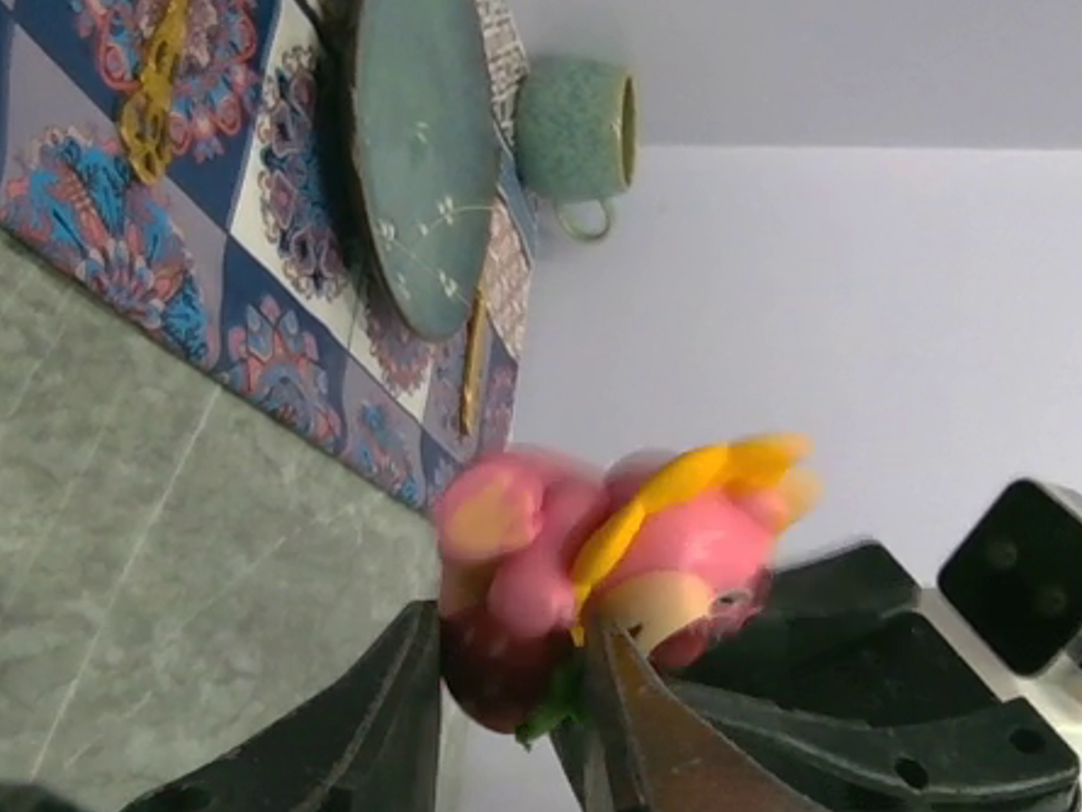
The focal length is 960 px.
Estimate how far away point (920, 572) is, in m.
0.744
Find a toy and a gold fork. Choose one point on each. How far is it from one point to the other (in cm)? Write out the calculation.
Toy: pixel (655, 545), depth ≈ 14.7 cm
Gold fork: pixel (142, 120), depth ≈ 30.9 cm
Difference in the image plane ≈ 20.2 cm
Depth difference = 30.9 - 14.7 = 16.2 cm
Distance = √(difference in the image plane² + depth difference²) = √(20.2² + 16.2²) = 25.9 cm
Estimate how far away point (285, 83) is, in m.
0.396
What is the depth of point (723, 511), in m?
0.156
